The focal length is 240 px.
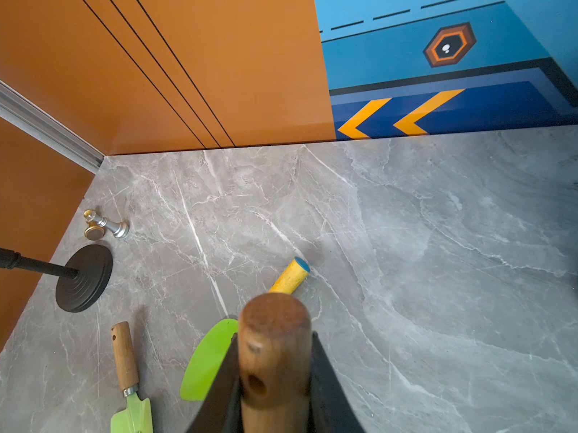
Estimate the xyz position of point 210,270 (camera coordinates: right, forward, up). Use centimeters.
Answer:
(-12.3, 36.9, -7.6)

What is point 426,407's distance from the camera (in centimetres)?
24.3

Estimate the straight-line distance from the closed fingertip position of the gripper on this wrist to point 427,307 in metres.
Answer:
0.240

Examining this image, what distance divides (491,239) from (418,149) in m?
0.139

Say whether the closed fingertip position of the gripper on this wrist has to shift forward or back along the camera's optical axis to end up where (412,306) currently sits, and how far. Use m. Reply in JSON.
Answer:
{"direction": "forward", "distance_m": 0.183}

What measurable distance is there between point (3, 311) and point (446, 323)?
30.30 inches

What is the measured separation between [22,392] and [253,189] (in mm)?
486

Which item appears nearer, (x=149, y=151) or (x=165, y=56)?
(x=165, y=56)

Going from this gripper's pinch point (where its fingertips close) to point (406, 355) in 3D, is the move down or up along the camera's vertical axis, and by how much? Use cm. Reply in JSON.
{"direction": "down", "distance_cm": 8.6}

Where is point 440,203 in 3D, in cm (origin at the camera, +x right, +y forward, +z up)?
(18.8, 31.5, 1.6)

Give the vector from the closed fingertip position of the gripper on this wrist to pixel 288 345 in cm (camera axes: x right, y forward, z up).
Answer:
(0.4, -3.1, 1.7)

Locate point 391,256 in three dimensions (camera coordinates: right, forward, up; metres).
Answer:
(0.125, 0.306, -0.046)

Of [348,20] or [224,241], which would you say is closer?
[348,20]

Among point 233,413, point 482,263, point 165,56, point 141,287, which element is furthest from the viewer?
point 141,287

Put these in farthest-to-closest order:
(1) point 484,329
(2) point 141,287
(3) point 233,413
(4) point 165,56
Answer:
(2) point 141,287
(4) point 165,56
(1) point 484,329
(3) point 233,413

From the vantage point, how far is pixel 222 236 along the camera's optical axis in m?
0.387

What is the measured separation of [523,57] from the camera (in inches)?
10.70

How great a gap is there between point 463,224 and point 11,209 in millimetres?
798

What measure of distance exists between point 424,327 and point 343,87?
0.956ft

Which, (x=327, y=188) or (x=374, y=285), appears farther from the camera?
(x=327, y=188)

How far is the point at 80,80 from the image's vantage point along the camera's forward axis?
1.290 ft

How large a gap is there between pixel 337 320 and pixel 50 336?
49.6cm

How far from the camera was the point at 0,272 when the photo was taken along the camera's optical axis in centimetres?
45.8

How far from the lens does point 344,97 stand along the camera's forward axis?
346mm

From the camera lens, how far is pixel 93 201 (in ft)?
1.712

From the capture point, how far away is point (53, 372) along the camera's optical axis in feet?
1.234

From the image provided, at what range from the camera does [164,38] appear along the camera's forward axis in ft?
1.009
